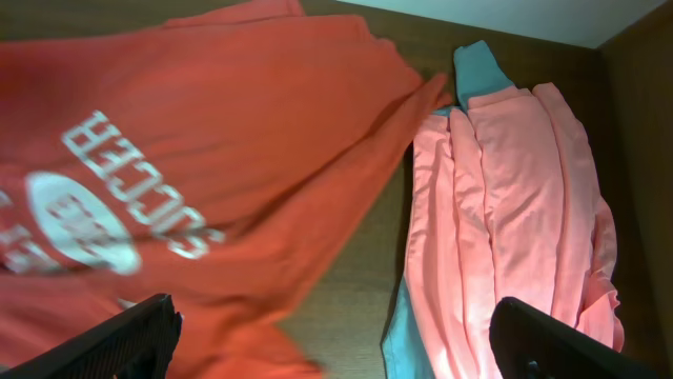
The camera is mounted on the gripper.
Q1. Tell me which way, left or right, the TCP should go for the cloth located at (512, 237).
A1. right

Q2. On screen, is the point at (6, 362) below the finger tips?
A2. yes

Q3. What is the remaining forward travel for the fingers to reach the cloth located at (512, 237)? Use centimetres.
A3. 29.4

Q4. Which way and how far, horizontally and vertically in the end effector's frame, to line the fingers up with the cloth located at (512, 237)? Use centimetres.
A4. 22.4 right; 16.2 down

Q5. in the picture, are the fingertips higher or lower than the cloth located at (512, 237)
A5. lower

